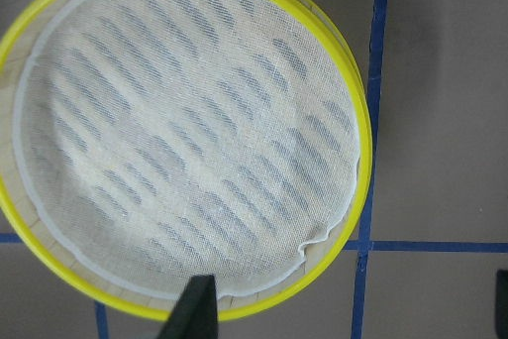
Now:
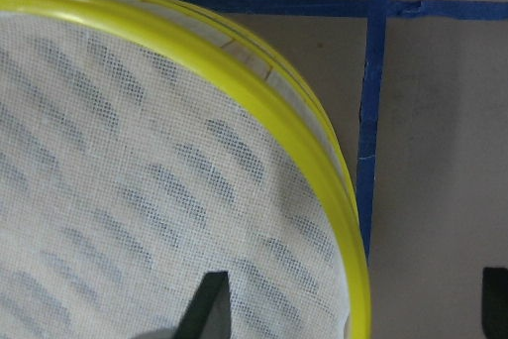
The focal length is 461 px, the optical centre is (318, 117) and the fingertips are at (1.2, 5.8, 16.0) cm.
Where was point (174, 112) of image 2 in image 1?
[253, 33]
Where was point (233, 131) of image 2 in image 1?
[288, 45]
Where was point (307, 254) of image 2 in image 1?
[333, 125]
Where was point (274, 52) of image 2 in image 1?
out of view
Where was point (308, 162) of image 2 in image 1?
[338, 60]
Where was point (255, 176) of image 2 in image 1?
[302, 75]
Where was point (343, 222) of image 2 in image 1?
[358, 99]
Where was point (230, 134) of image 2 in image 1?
[286, 47]
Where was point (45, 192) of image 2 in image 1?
[173, 84]
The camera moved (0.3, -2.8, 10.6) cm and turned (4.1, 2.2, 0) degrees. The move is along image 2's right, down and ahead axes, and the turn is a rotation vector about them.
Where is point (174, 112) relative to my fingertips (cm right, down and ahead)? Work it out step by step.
In image 1: (253, 33)
Lens distortion: small
Corrected for the turn = (253, 33) rotated by (-4.1, -2.2, 0) degrees = (236, 66)
Disparity in x = 236 - 174 = 62 px
Pixels from centre = 236 - 318 = -82 px
Depth = (focal length * move right - pixels from centre * move ahead) / disparity = (461 * 0.3 - (-82) * 10.6) / 62 = (138.3 - (-869.2)) / 62 = 1007.5 / 62 = 16.2 cm
Right of the camera = (x - centre x) * depth / focal length = (174 - 318) * 16.2 / 461 = -5.1 cm
Down from the camera = (y - centre y) * depth / focal length = (112 - 117) * 16.2 / 461 = -0.2 cm
From the fingertips = (right, down, depth) - fingertips = (-5.1, -0.2, 16.2) - (1.2, 5.8, 16.0) = (-6.3, -6.0, 0.2) cm
Between the fingers? no
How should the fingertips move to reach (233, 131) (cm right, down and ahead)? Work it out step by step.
In image 1: (288, 45)
Lens distortion: small
Corrected for the turn = (288, 45) rotated by (-4.1, -2.2, 0) degrees = (270, 78)
Disparity in y = 78 - 131 = -53 px
Pixels from centre = 78 - 117 = -39 px
Depth = (focal length * move down - pixels from centre * move ahead) / disparity = (461 * (-2.8) - (-39) * 10.6) / (-53) = (-1290.8 - (-413.4)) / (-53) = -877.4 / (-53) = 16.6 cm
Right of the camera = (x - centre x) * depth / focal length = (233 - 318) * 16.6 / 461 = -3.1 cm
Down from the camera = (y - centre y) * depth / focal length = (131 - 117) * 16.6 / 461 = 0.5 cm
From the fingertips = (right, down, depth) - fingertips = (-3.1, 0.5, 16.6) - (1.2, 5.8, 16.0) = (-4.3, -5.3, 0.6) cm
Between the fingers? no
